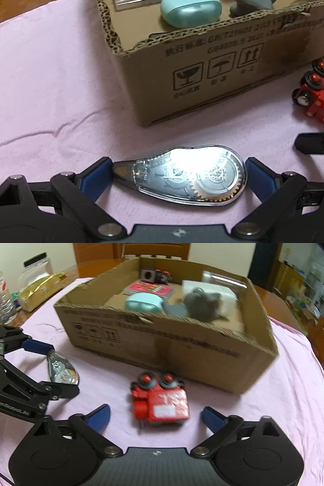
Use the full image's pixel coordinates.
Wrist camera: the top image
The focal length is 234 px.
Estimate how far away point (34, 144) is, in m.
0.160
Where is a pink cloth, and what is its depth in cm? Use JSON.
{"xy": [34, 89], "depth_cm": 19.2}
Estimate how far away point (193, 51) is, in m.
0.128
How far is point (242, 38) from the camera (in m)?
0.135
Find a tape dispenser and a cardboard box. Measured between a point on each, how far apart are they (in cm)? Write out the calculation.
Tape dispenser: at (181, 178), depth ~ 13.6 cm
Cardboard box: at (244, 57), depth ~ 15.3 cm
Difference in the image plane ~ 8.8 cm
Depth difference = 15.3 - 13.6 = 1.7 cm
Distance = sqrt(difference in the image plane**2 + depth difference**2) = sqrt(8.8**2 + 1.7**2) = 9.0 cm
